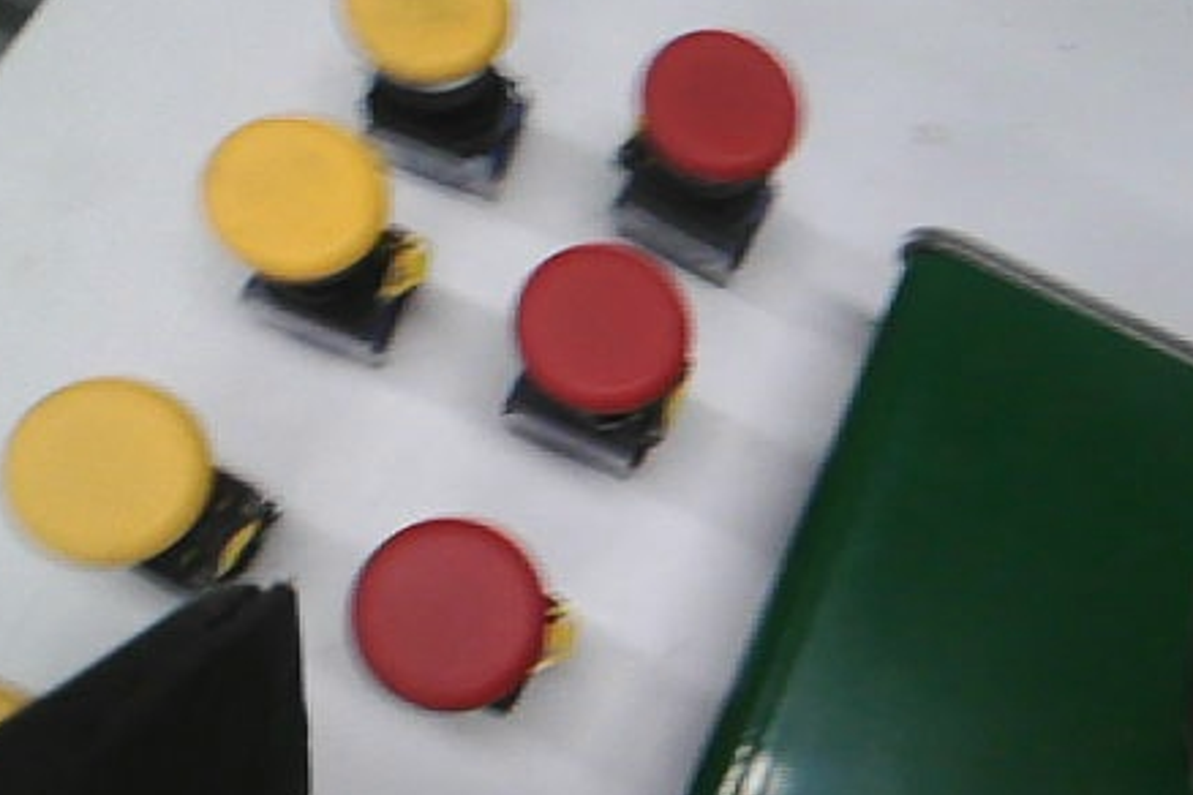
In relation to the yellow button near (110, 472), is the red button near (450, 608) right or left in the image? right
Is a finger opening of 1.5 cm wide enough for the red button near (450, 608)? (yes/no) no
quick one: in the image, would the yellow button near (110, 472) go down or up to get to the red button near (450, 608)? down
